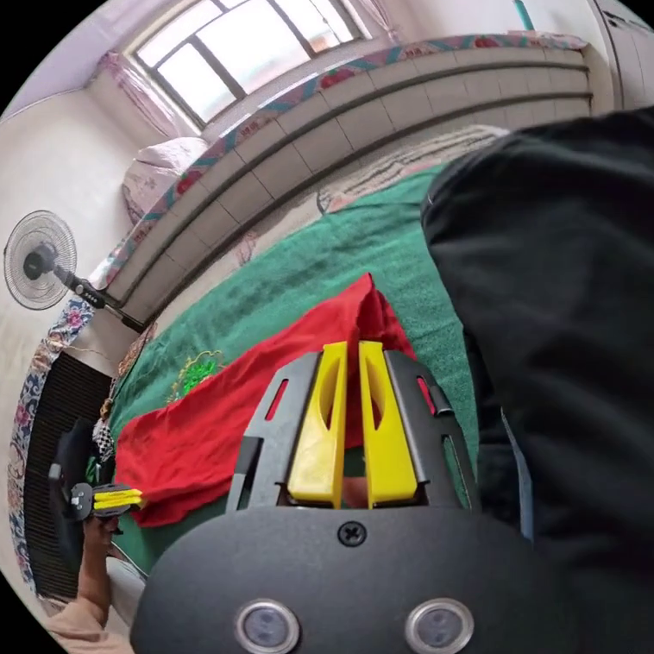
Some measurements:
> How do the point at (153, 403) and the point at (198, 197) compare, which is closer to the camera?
The point at (153, 403).
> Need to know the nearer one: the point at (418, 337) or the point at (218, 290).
The point at (418, 337).
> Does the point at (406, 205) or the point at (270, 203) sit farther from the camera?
The point at (270, 203).
